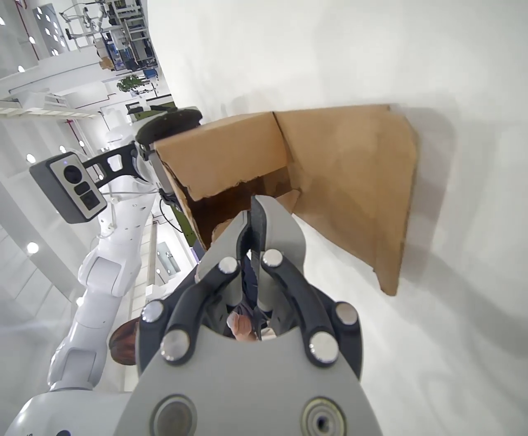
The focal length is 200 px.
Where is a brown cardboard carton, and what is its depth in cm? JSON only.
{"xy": [349, 161], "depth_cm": 9.1}
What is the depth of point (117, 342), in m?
0.699
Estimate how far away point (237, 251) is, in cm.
9.4
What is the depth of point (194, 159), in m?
0.122
